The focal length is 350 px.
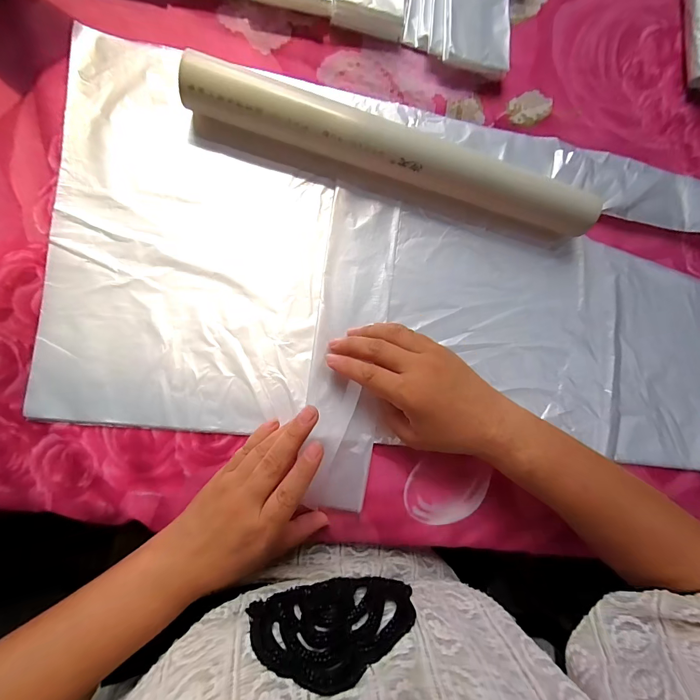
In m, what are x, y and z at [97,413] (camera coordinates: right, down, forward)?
(-0.192, 0.048, 0.269)

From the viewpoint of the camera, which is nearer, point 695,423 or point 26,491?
point 26,491

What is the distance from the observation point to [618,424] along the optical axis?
34.0cm

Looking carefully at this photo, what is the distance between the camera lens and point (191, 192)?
0.290m

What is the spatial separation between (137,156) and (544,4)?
1.368 feet

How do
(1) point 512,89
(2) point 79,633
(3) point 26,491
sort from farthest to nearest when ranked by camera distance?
(1) point 512,89, (3) point 26,491, (2) point 79,633

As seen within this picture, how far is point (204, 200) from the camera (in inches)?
11.47

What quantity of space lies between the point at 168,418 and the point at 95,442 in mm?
55

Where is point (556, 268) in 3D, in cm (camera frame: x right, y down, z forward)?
(20.1, -7.9, 34.4)

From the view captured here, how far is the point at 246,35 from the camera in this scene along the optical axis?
0.995 feet

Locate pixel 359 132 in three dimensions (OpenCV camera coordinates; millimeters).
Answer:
(7, -171, 278)

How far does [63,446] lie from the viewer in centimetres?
26.6

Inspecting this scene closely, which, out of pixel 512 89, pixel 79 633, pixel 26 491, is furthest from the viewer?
pixel 512 89

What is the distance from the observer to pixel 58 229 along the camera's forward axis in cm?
26.9

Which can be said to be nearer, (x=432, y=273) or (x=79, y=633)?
(x=79, y=633)

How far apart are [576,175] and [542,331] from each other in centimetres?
15.5

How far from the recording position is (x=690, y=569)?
236 millimetres

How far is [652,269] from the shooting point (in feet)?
1.156

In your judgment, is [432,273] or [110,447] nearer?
[110,447]

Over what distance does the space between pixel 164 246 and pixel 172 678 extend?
0.277m

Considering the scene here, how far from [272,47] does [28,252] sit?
0.260 metres

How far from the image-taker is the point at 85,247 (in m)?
0.271

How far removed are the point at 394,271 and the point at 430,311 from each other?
0.049 metres
